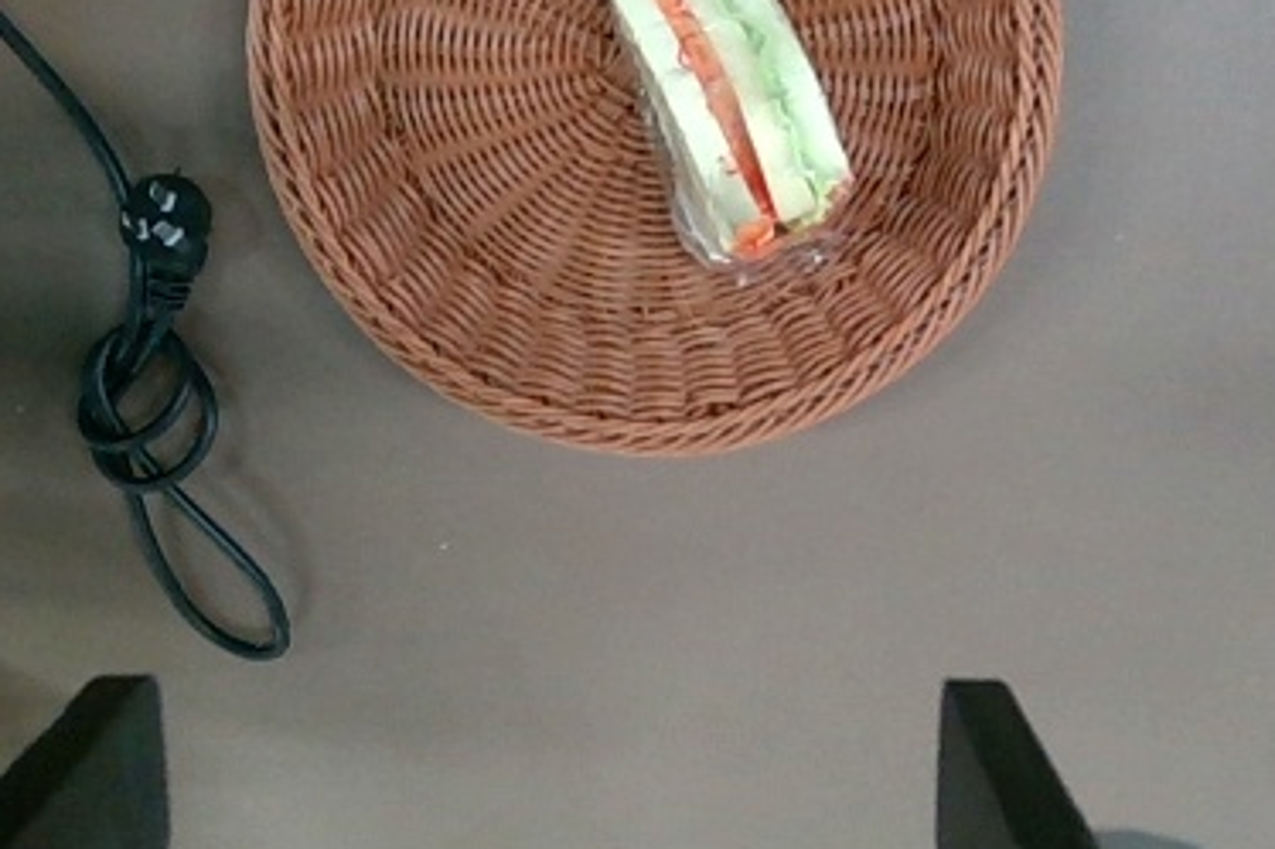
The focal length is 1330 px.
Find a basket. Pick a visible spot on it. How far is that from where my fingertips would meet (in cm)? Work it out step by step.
Where the fingertips would meet: pixel (562, 701), depth ≈ 16.3 cm
Basket: pixel (417, 93), depth ≈ 52.4 cm
Ahead = object depth − fingertip depth = 52.4 − 16.3 = 36.1 cm
Right of the fingertips ≈ -8.4 cm
Down from the fingertips ≈ -12.5 cm
Straight-line distance = √(ahead² + right² + down²) = √(36.1² + (-8.4)² + (-12.5)²) = 39.1 cm
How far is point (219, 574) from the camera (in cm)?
60.4
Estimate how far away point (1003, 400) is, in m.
0.56
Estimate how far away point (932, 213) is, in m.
0.51
